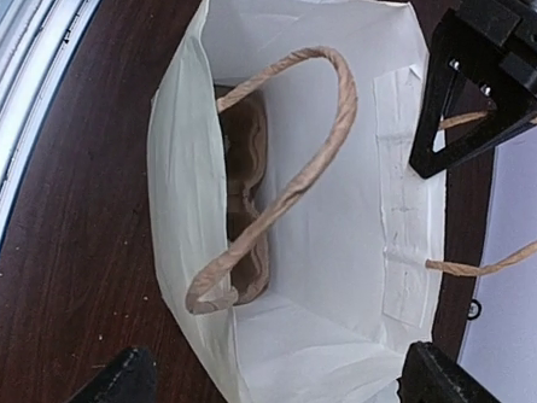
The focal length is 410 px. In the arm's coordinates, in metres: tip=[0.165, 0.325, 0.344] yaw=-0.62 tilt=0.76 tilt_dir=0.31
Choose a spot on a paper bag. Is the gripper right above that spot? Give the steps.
Paper bag: pixel (303, 354)
Where the gripper would land: (114, 257)
Offset right in the picture ≈ 0.089 m
Offset up in the picture ≈ -0.048 m
Picture right, in the arm's axes = (cos(yaw), sin(yaw)) = (cos(-0.62), sin(-0.62)) = (0.814, -0.581)
Picture up, in the arm's axes = (-sin(yaw), cos(yaw)) = (0.581, 0.814)
Move = offset right * picture right + offset up * picture up = 0.089 * (0.814, -0.581) + (-0.048) * (0.581, 0.814) = (0.045, -0.091) m
New position = tip + move = (0.165, 0.325) + (0.045, -0.091) = (0.210, 0.234) m
Distance to move = sqrt(0.045^2 + (-0.091)^2) = 0.102 m
Lined up (within 0.02 m)? 0.102 >= 0.02, so no
